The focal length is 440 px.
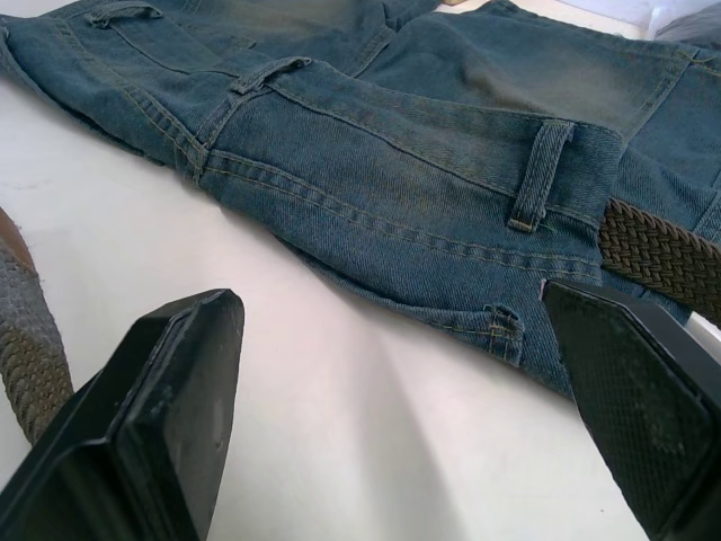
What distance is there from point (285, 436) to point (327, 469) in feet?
0.060

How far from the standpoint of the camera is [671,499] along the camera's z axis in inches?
2.40

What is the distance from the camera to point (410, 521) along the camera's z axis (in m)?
0.136

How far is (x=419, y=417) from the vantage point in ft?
0.523

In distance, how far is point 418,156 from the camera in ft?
0.753

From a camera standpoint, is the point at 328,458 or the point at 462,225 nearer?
the point at 328,458

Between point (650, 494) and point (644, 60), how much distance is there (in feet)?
1.370

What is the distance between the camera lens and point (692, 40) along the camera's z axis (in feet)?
1.195

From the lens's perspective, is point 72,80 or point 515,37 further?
point 515,37

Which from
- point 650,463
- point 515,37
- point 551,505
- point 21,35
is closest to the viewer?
point 650,463

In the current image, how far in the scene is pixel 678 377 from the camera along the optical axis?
2.37 inches

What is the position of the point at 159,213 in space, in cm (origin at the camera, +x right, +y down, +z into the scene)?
(-10.4, -2.7, 22.8)

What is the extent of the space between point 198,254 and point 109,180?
82 millimetres

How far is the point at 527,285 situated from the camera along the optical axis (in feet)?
0.620

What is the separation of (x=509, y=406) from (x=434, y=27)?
1.004 ft

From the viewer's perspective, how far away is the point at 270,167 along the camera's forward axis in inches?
9.04

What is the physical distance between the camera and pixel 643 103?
1.077 ft

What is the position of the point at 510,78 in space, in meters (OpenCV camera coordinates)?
(0.117, -0.145, 0.337)

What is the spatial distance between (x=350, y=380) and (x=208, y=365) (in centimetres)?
10.3

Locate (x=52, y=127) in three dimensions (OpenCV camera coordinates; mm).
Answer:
(-192, -87, 273)

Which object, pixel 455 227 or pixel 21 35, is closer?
pixel 455 227

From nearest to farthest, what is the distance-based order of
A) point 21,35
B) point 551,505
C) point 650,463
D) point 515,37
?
point 650,463
point 551,505
point 21,35
point 515,37

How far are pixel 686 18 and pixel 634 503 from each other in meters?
0.492
